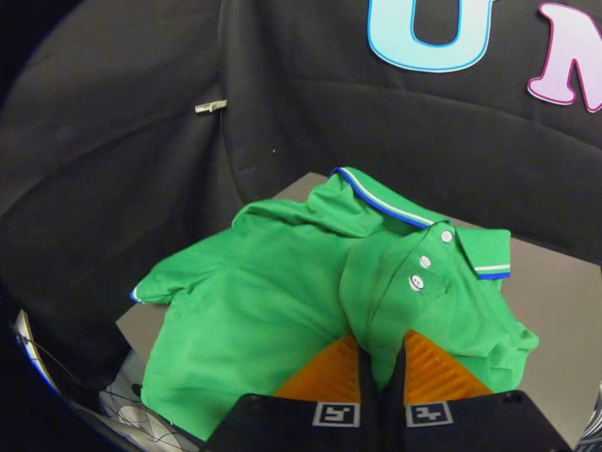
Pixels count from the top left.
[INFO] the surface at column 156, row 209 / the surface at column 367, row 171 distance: 69 cm.
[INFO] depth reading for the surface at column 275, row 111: 81 cm.
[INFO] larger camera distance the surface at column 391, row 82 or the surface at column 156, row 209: The surface at column 156, row 209.
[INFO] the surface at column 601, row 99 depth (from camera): 24 cm.
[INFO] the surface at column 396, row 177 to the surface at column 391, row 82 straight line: 32 cm.
